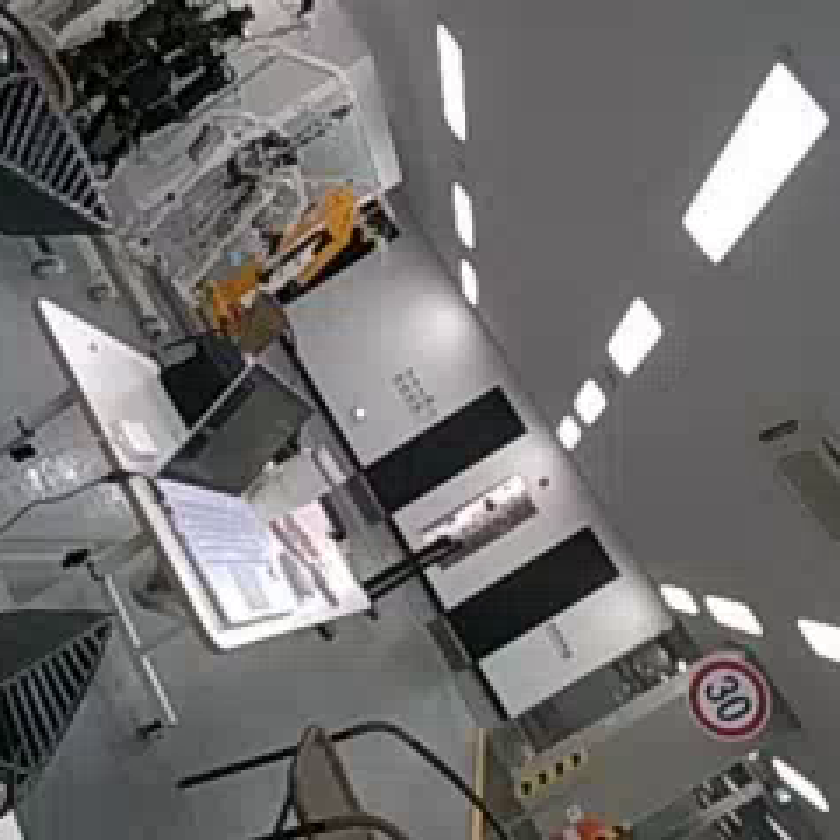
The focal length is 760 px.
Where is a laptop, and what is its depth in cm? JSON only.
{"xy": [225, 453], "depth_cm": 124.7}
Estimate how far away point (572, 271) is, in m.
5.668
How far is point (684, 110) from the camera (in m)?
3.166
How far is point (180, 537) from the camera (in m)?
1.074
